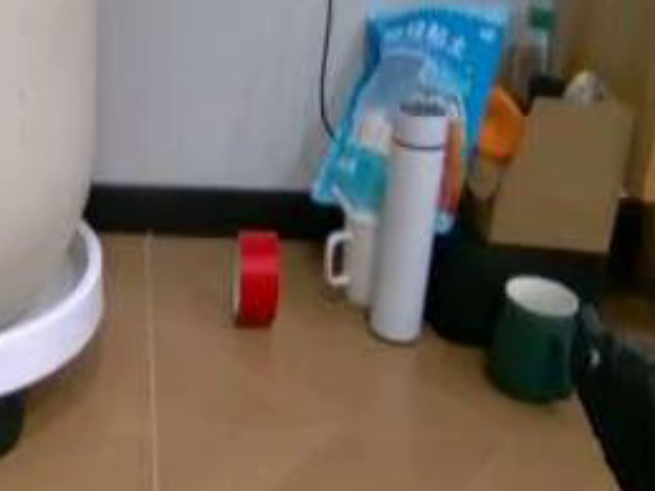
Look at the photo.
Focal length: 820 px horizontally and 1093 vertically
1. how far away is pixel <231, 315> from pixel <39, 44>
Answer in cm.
46.2 centimetres
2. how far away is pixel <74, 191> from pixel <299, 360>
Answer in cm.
34.9 centimetres
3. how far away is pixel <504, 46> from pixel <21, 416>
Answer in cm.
76.7 centimetres
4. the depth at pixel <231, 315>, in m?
1.096 metres
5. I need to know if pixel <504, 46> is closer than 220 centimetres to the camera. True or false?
true
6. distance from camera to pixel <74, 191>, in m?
0.805 metres
